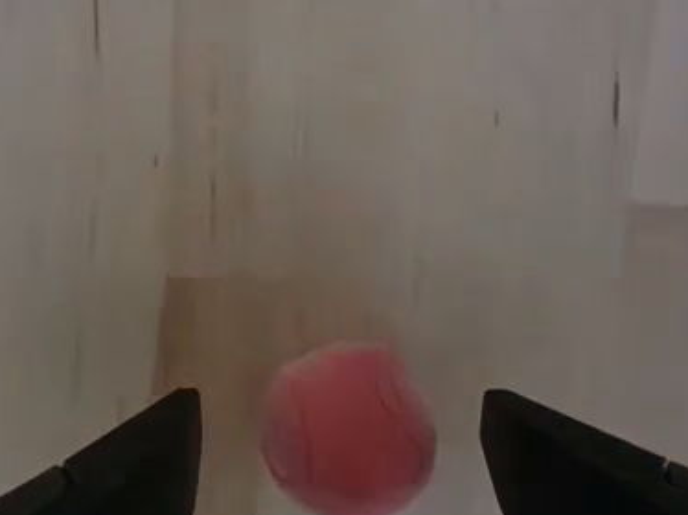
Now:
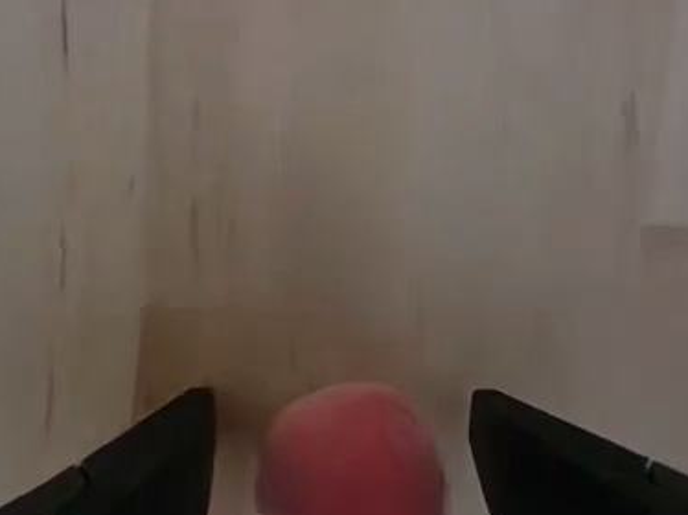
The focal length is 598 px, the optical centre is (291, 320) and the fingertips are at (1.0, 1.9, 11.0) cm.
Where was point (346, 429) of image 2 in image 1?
[348, 384]
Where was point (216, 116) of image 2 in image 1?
[233, 104]
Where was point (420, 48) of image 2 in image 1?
[421, 47]
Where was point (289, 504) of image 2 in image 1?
[290, 453]
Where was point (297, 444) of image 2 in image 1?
[303, 398]
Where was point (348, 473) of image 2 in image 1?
[350, 422]
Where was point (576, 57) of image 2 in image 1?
[565, 55]
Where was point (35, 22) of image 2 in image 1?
[72, 20]
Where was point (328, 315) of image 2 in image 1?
[332, 287]
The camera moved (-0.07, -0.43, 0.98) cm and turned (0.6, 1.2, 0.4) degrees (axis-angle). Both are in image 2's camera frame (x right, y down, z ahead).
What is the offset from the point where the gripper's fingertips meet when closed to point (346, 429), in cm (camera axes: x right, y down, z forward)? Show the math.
In image 1: (348, 384)
Lens distortion: small
Without the rotation = (348, 384) rotated by (-0.6, -1.2, -0.4) degrees = (336, 390)
Parallax in y = 390 - 429 = -39 px
Pixels from centre = 390 - 320 = 70 px
Depth = (focal length * move down - pixels from centre * move ahead) / parallax = (598 * (-0.43) - 70 * 0.98) / (-39) = (-257.14 - 68.6) / (-39) = -325.74 / (-39) = 8.4 cm
Right of the camera = (x - centre x) * depth / focal length = (346 - 291) * 8.4 / 598 = 0.8 cm
Down from the camera = (y - centre y) * depth / focal length = (429 - 320) * 8.4 / 598 = 1.5 cm
Offset = (right, down, depth) - fingertips = (0.8, 1.5, 8.4) - (1.0, 1.9, 11.0) = (-0.2, -0.4, -2.6) cm
Between the fingers? maybe
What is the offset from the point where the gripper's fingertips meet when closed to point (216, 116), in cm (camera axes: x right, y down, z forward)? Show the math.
In image 1: (233, 104)
Lens distortion: small
Without the rotation = (233, 104) rotated by (-0.6, -1.2, -0.4) degrees = (219, 111)
Parallax in y = 111 - 116 = -5 px, too small to triangulate
Depth by eye: about 9.7 cm
Right of the camera = (x - centre x) * depth / focal length = (216 - 291) * 9.7 / 598 = -1.2 cm
Down from the camera = (y - centre y) * depth / focal length = (116 - 320) * 9.7 / 598 = -3.3 cm
Offset = (right, down, depth) - fingertips = (-1.2, -3.3, 9.7) - (1.0, 1.9, 11.0) = (-2.2, -5.2, -1.3) cm
Between the fingers? no
